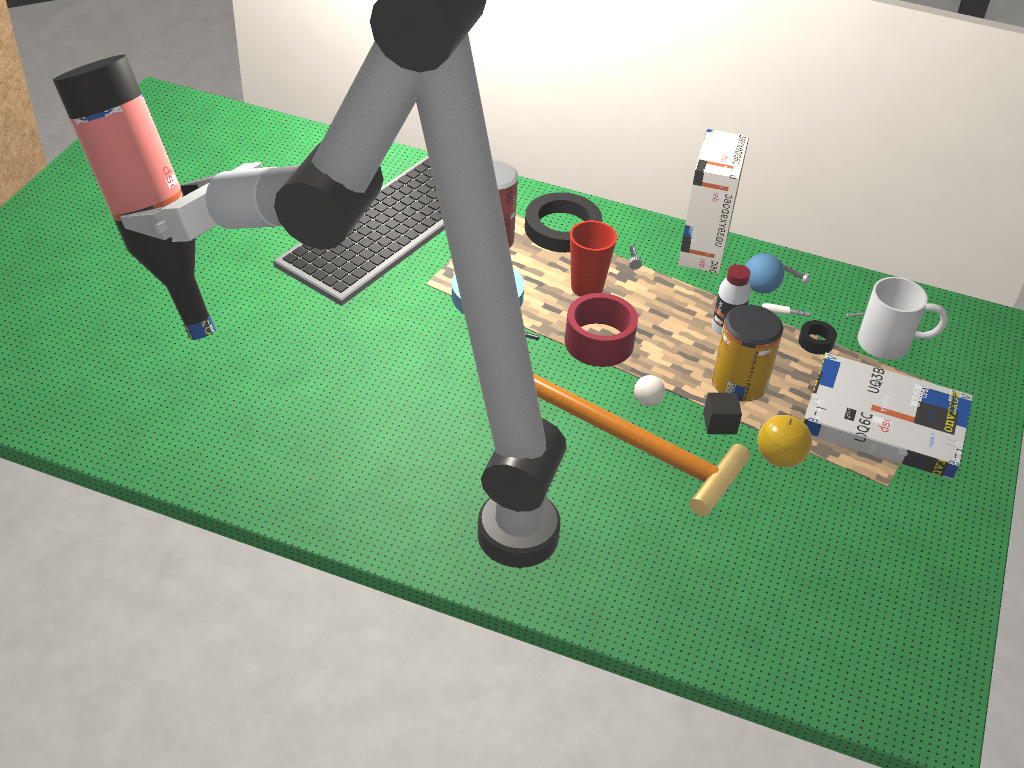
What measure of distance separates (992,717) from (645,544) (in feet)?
3.197

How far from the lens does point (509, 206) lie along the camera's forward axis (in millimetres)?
1807

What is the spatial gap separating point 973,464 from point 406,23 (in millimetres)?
969

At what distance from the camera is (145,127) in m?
1.294

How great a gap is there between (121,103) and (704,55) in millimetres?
1109

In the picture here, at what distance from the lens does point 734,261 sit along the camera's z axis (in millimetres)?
1879

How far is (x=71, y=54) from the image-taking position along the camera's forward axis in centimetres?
342.6

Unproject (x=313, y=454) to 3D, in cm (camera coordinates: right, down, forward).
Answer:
(-24.4, 8.7, 157.3)

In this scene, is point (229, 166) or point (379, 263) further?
point (229, 166)

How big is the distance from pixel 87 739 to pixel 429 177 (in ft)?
3.392

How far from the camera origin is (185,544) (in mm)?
2301

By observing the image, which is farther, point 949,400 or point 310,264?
point 310,264

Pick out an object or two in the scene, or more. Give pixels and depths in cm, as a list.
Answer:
- mug (896, 318): 169.5 cm
- ball (765, 273): 179.1 cm

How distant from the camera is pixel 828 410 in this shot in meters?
1.633

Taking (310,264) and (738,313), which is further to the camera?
(310,264)

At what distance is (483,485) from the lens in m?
1.394

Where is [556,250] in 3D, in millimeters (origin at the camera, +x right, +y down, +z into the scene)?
(65, -195, 1869)

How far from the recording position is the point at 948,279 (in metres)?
2.203
